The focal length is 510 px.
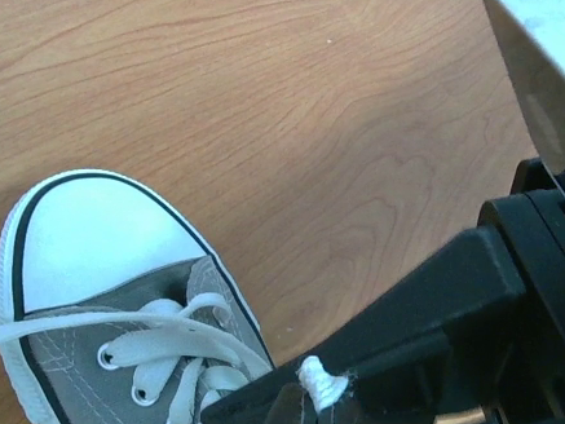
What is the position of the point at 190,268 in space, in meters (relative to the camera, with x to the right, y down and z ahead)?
(-0.035, 0.022, 0.198)

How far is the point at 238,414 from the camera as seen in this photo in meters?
0.11

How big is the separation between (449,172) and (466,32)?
0.639 feet

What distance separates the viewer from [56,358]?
16.6 centimetres

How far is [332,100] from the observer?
351 millimetres

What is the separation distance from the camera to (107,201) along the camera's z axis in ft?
0.64

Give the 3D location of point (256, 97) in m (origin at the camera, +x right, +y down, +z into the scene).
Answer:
(-0.016, -0.071, 0.319)

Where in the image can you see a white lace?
(323, 376)

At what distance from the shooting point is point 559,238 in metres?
0.10

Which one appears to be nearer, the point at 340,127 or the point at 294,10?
the point at 340,127

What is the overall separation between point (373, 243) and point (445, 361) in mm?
197

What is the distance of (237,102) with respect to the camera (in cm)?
30.9

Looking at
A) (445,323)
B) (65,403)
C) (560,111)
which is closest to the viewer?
(560,111)

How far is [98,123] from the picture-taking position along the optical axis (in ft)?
0.85

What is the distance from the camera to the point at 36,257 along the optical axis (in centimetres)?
17.9

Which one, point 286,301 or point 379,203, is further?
point 379,203

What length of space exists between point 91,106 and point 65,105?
0.01 m

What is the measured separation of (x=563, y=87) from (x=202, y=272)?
159 millimetres
